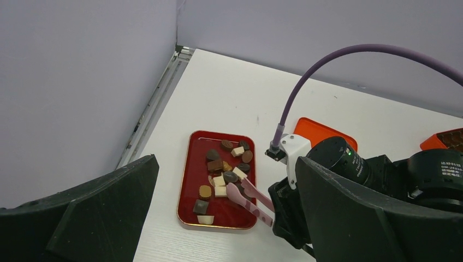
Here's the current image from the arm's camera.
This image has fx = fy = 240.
As the frame is displayed, does the chocolate near column 246, row 158 sit down or up from the red tray near column 233, row 218? -> Up.
If the goal is to move the gripper away from the chocolate near column 246, row 158, is the correct sideways direction left or right? -> Left.
